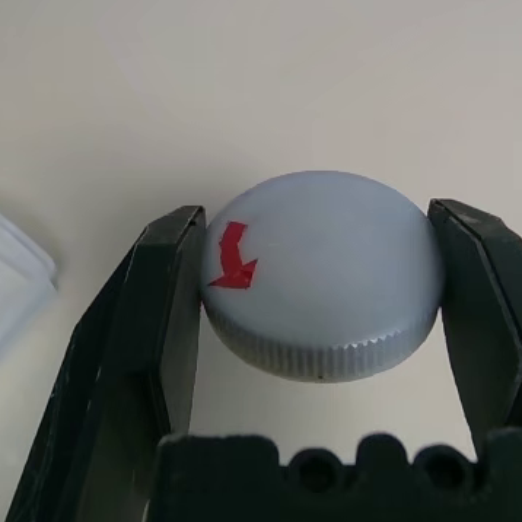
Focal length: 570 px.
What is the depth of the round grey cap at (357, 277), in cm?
11.1
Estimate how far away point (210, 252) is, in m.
0.116
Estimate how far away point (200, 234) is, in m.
0.119
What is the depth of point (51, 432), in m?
0.070
